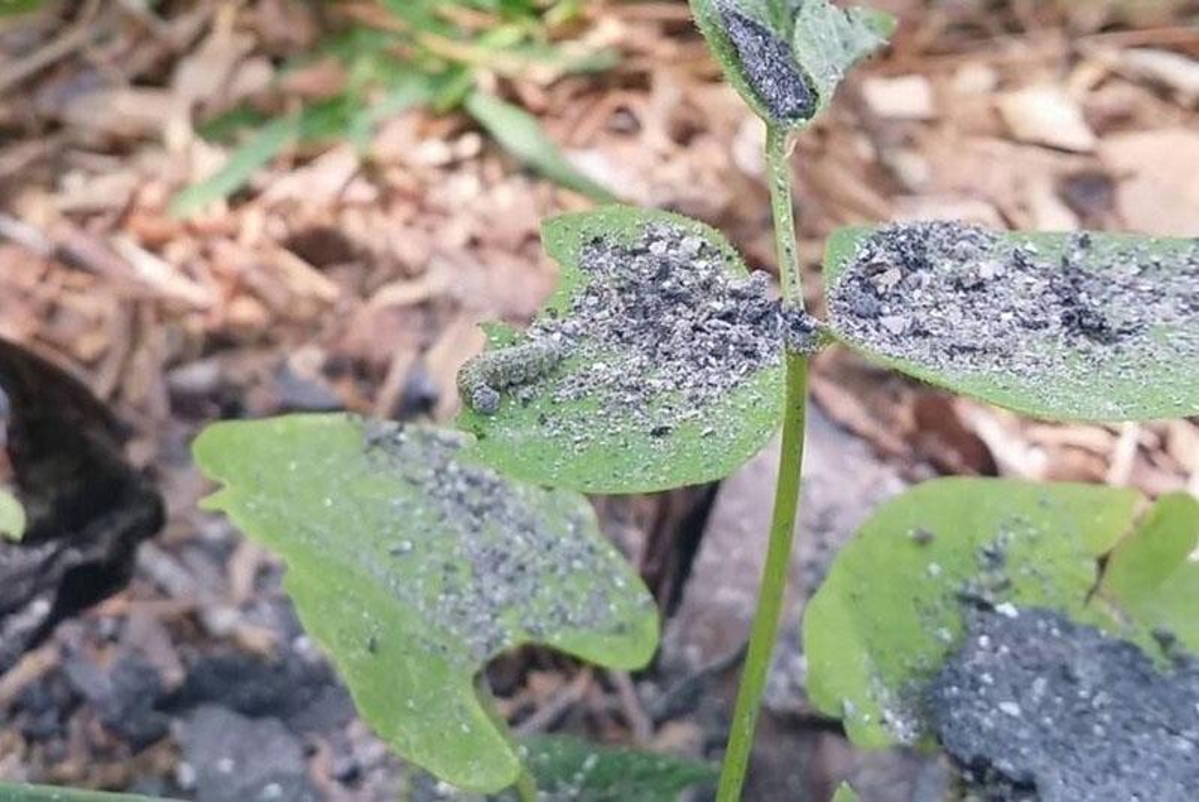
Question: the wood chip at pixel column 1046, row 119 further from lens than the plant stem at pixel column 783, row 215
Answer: yep

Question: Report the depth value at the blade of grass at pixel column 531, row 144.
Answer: From the viewpoint of this photo, the blade of grass at pixel column 531, row 144 is 666mm away.

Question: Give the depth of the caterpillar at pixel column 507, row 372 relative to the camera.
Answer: Measured from the camera, the caterpillar at pixel column 507, row 372 is 352mm away.

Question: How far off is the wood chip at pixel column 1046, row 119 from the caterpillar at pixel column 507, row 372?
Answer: The straight-line distance between the caterpillar at pixel column 507, row 372 and the wood chip at pixel column 1046, row 119 is 363mm.

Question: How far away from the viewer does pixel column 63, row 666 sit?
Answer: The camera is separated from pixel column 63, row 666 by 520mm.

